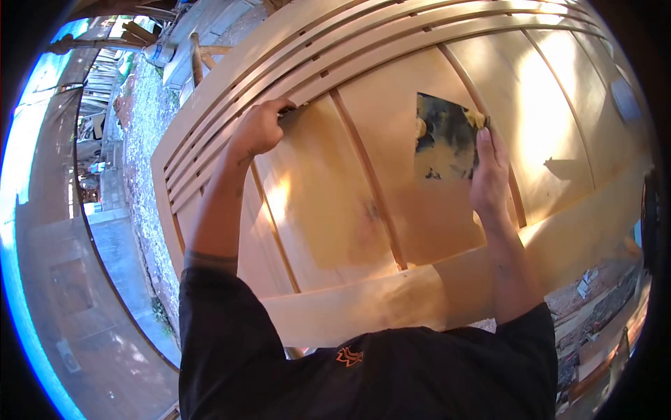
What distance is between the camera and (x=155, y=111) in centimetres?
274.9

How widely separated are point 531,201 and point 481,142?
150 millimetres

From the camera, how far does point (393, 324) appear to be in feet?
1.116

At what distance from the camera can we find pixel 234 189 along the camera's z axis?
0.837 ft

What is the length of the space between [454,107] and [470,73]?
0.127 metres

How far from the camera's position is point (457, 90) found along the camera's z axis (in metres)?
0.252

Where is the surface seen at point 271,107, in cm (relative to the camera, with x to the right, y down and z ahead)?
(-8.5, -16.1, 27.6)

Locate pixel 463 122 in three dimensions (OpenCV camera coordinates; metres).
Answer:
(0.165, -0.118, 0.209)

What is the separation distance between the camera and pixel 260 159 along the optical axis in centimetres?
41.9

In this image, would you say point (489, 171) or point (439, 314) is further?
point (439, 314)

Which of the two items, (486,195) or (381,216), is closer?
(486,195)

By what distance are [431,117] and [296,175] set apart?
0.253 meters

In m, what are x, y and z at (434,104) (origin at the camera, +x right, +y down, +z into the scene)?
(0.128, -0.140, 0.214)

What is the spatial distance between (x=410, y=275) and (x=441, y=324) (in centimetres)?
11.5

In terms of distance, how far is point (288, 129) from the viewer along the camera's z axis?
15.01 inches

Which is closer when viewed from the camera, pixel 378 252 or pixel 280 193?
pixel 378 252

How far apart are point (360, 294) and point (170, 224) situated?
0.686 m

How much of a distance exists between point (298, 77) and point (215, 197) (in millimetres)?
287

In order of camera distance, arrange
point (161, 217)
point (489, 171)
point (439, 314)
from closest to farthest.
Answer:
point (489, 171) → point (439, 314) → point (161, 217)

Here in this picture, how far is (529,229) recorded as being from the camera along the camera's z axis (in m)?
0.225

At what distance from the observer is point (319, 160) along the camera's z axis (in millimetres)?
365

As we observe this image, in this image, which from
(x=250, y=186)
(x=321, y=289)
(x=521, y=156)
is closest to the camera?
(x=521, y=156)

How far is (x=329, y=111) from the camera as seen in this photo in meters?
0.345
